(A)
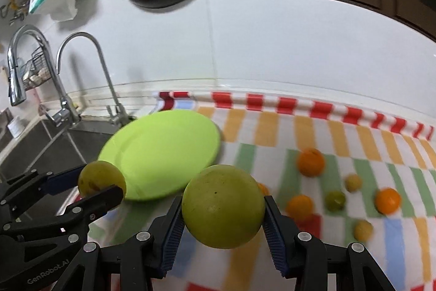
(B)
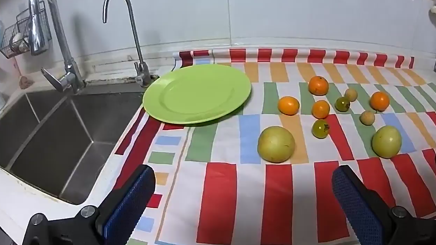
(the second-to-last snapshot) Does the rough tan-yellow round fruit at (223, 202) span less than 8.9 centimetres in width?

yes

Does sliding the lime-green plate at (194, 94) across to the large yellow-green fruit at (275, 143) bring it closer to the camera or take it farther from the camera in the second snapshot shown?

closer

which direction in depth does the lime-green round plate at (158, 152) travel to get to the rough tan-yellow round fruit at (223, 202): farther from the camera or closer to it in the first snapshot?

closer

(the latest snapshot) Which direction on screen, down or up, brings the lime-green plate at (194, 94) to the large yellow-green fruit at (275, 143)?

down

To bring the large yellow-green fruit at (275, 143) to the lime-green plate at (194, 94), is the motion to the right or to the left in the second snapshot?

left

